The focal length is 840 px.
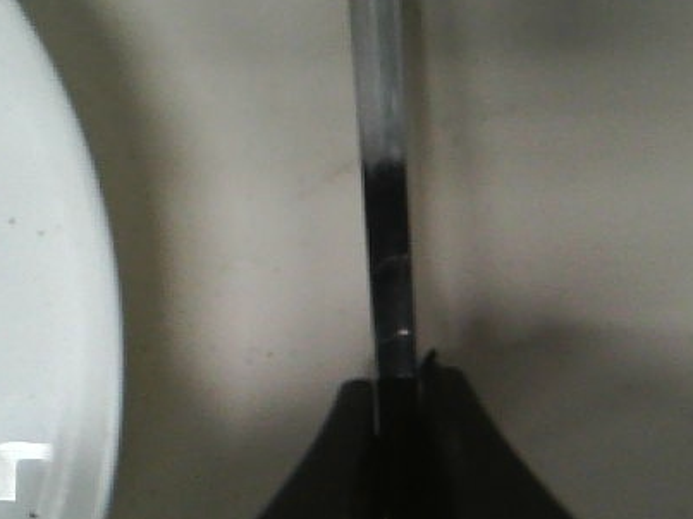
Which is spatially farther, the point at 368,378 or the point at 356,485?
the point at 368,378

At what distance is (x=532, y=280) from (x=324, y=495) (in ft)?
0.188

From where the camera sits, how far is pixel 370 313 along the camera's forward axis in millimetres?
131

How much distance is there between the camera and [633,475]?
12.7 cm

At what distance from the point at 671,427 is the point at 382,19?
2.98 inches

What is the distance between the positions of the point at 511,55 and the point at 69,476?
91 mm

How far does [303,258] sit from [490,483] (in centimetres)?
5.6

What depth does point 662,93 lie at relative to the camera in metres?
0.128

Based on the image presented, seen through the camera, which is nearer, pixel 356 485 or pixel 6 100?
pixel 356 485

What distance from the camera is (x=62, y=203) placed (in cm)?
12.8

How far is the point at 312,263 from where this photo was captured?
132 mm

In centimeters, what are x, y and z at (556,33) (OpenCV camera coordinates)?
(3.3, -3.5, 12.9)

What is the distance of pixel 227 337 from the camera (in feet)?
0.435

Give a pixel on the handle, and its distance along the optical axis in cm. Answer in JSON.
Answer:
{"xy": [372, 74], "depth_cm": 12.9}

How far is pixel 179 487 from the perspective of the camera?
0.133m

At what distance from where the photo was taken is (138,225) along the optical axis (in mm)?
133

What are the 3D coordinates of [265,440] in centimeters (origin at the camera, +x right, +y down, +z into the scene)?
(-1.2, 2.8, 13.2)
